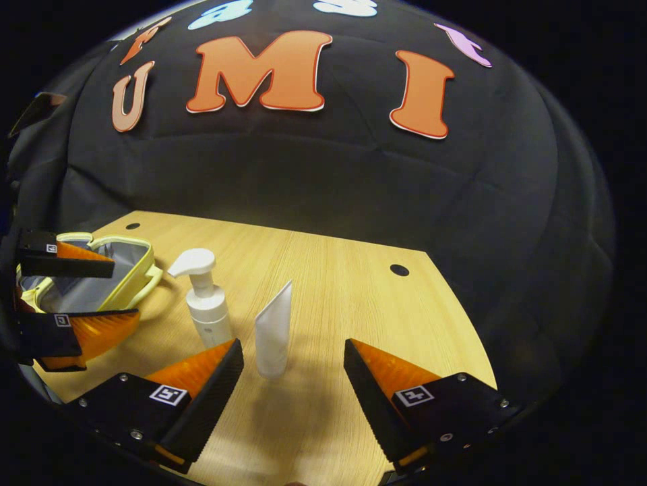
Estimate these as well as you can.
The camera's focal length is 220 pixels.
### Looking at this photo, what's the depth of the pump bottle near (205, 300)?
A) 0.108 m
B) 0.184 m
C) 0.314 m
B) 0.184 m

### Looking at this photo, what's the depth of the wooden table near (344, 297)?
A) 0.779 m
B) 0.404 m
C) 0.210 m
B) 0.404 m

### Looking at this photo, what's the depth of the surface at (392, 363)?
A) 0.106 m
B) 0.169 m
A) 0.106 m

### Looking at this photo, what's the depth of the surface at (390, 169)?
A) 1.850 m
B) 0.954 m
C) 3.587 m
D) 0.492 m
D) 0.492 m

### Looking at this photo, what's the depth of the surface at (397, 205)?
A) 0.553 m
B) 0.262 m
A) 0.553 m

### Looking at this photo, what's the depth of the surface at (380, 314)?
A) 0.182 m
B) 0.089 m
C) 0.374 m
C) 0.374 m

